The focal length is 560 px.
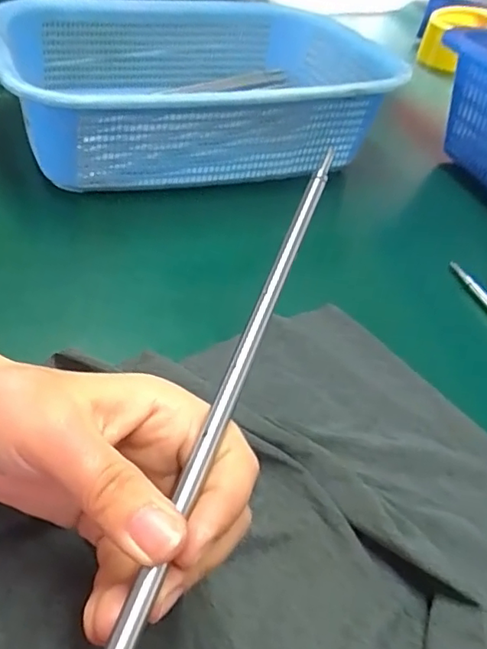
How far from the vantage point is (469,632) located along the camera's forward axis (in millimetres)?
236

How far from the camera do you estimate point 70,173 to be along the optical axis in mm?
435

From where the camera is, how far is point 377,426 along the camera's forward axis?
328 mm

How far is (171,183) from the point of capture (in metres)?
0.48

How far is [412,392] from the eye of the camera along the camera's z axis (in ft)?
1.15

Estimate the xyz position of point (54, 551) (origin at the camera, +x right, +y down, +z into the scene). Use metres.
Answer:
(-0.085, 0.103, 0.238)

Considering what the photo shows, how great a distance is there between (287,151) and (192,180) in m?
0.09

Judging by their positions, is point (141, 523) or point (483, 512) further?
point (483, 512)

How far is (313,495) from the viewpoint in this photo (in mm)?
282

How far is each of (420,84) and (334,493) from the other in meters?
0.67

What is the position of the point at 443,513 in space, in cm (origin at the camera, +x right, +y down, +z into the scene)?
(9.7, 9.5, 29.5)

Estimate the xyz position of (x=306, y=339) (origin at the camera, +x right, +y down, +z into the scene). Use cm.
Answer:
(3.8, 1.0, 37.0)

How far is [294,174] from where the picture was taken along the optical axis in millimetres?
528

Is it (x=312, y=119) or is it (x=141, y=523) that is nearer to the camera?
(x=141, y=523)

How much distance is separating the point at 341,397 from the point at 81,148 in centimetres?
26.1

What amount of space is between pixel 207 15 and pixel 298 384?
437 millimetres

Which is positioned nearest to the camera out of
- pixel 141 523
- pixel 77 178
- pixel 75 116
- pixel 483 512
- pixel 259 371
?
pixel 141 523

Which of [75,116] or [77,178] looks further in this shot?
[77,178]

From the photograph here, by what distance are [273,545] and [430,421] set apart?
4.89 inches

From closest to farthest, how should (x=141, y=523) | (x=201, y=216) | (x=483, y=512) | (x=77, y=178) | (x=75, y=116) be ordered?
(x=141, y=523)
(x=483, y=512)
(x=75, y=116)
(x=77, y=178)
(x=201, y=216)

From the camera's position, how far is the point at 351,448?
0.32 meters

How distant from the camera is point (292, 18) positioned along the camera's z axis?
1.955ft
